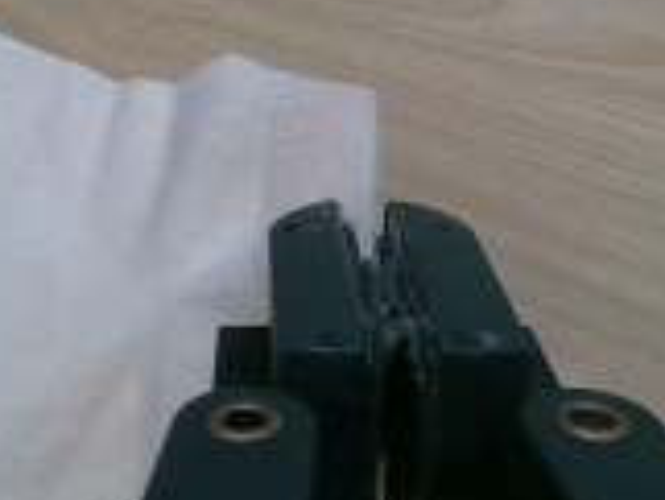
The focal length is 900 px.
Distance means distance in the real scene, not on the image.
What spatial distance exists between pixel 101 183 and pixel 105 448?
4.7 cm

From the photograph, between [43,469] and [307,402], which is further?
[43,469]

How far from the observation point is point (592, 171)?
0.207 metres

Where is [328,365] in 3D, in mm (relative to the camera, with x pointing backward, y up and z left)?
(-77, -10, 0)

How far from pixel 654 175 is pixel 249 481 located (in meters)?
0.164

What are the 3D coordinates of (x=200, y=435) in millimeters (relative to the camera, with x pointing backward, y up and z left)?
(-69, -14, 10)

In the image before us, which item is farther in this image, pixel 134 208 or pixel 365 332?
pixel 134 208

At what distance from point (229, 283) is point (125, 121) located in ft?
0.158

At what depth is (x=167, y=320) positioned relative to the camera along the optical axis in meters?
0.120

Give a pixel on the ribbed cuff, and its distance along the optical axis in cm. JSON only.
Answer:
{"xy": [328, 150], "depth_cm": 12.4}

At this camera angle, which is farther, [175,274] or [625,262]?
[625,262]

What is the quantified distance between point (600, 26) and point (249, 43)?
0.303 ft

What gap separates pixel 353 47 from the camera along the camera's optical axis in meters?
0.240

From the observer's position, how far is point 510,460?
74 mm

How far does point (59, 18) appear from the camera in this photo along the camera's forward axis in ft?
0.856

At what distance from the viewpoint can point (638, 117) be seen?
0.704ft

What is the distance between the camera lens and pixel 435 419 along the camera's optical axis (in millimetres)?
77

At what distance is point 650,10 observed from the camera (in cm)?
23.5
